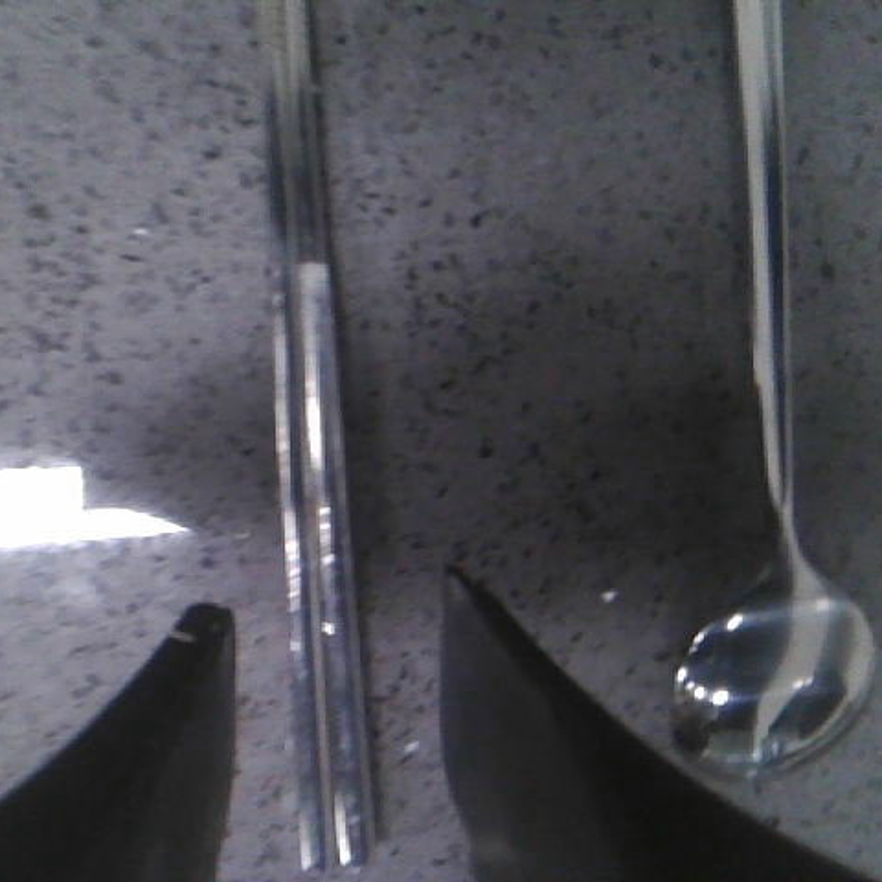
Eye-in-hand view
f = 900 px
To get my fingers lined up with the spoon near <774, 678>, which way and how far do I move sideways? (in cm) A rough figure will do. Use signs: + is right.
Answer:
+8
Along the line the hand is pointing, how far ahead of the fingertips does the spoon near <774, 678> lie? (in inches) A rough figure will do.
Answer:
2
